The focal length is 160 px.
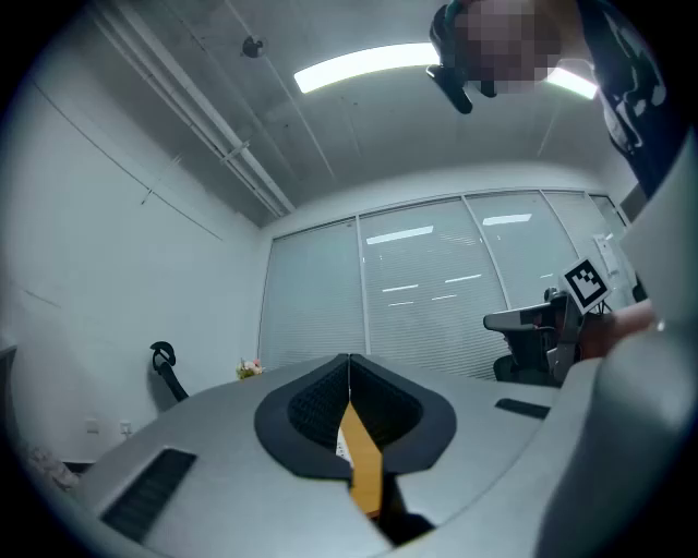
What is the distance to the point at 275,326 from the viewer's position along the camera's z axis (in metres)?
1.495

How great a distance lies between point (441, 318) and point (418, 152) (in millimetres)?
2157

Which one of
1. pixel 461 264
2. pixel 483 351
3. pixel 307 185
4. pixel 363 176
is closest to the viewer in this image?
pixel 483 351

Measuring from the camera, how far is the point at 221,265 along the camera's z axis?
1.463 metres

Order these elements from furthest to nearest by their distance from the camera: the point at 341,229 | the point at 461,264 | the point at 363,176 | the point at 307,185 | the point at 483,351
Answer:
the point at 307,185 > the point at 363,176 > the point at 341,229 > the point at 461,264 > the point at 483,351

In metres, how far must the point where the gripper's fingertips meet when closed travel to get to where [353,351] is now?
1.207

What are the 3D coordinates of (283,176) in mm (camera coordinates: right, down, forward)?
(-1003, -1554, 2197)

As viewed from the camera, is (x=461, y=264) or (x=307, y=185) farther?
(x=307, y=185)

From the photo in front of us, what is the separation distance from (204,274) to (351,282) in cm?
139.0

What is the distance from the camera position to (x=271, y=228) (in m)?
2.053

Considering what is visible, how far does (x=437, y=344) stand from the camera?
1027 mm

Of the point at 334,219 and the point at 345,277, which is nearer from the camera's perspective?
the point at 345,277

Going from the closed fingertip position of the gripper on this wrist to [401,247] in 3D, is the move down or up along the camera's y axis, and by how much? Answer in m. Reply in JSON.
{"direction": "up", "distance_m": 0.309}

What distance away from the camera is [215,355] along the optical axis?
117.6 centimetres

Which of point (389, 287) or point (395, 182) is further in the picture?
point (395, 182)

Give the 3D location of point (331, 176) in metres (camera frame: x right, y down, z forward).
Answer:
(-0.245, -1.428, 2.102)

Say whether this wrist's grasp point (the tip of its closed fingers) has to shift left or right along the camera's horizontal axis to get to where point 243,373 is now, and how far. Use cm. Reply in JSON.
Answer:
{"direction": "left", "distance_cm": 54.8}

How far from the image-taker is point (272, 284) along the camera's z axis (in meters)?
1.697

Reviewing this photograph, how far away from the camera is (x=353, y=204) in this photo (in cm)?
175.2

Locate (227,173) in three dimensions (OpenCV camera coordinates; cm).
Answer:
(-152.2, -130.2, 159.2)

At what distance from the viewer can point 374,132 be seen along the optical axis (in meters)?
1.844

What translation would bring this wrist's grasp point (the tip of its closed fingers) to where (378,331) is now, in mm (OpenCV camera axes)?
(223, 363, 1086)

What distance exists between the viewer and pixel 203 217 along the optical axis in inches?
50.80

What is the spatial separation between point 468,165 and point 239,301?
312.3cm

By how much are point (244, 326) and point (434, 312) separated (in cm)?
182.9

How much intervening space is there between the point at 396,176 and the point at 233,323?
2447mm

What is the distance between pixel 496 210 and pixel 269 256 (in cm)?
250.4
